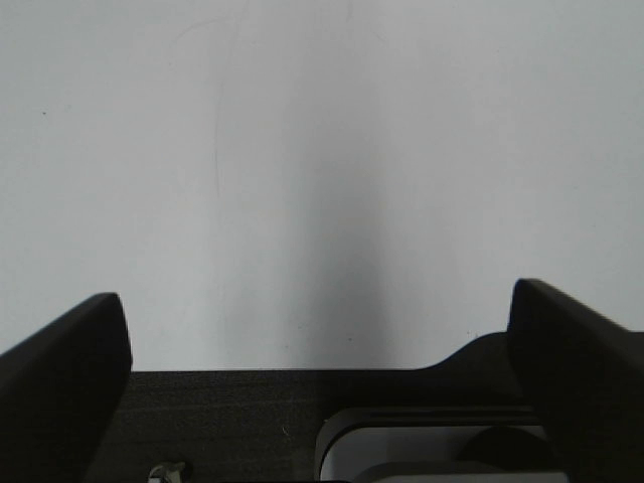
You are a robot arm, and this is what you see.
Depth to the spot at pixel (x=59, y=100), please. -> 12in
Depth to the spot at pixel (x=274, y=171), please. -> 13in
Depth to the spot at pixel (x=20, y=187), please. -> 12in
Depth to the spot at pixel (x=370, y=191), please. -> 13in
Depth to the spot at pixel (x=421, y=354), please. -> 12in
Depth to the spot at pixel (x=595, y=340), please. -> 4in
